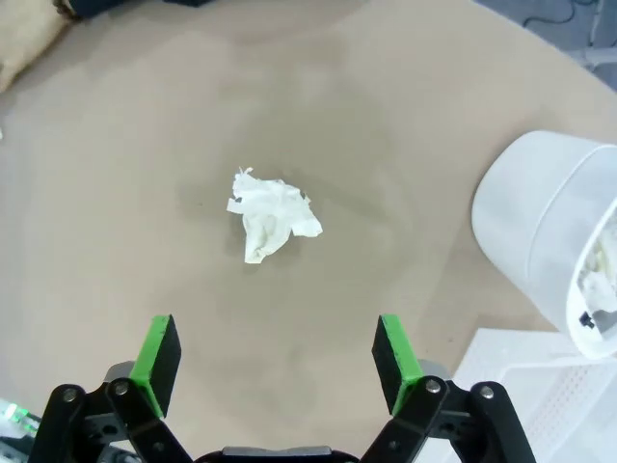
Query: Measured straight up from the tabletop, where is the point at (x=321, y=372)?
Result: 0.0 centimetres
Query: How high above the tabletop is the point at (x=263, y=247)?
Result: 2.1 centimetres
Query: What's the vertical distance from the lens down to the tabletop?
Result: 26.1 centimetres
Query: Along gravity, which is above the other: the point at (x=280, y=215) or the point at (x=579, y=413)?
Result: the point at (x=579, y=413)
